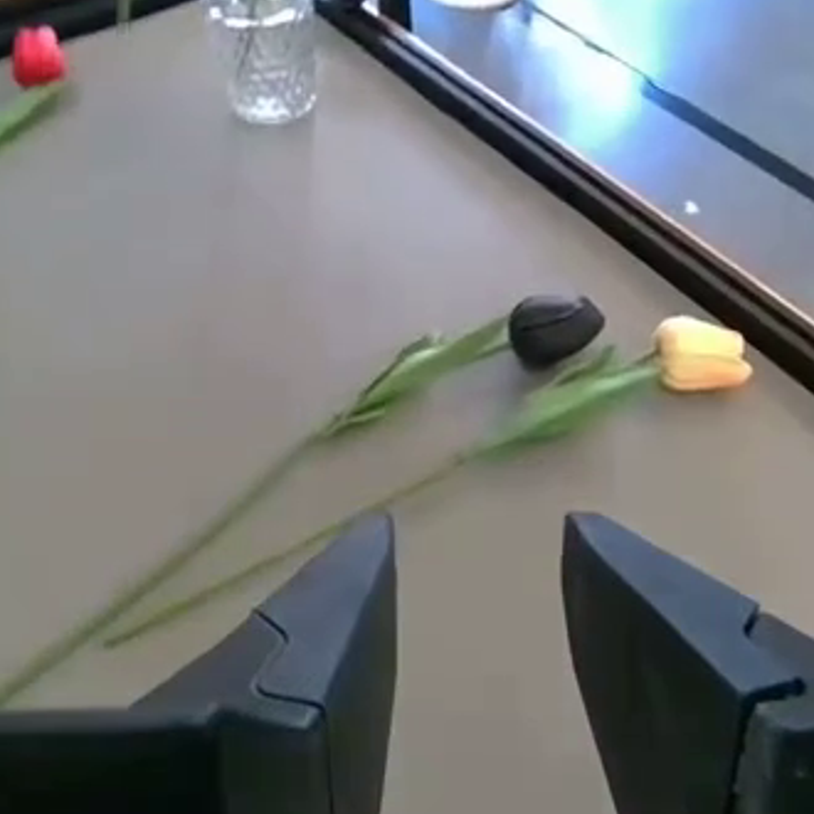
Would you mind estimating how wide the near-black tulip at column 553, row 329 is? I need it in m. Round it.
around 0.04 m
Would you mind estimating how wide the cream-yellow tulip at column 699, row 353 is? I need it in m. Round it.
around 0.04 m
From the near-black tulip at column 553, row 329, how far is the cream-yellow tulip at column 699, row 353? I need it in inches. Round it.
around 3 in
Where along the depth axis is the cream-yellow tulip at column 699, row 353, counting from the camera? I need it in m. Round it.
around 0.38 m
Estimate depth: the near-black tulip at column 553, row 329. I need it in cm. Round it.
around 39 cm
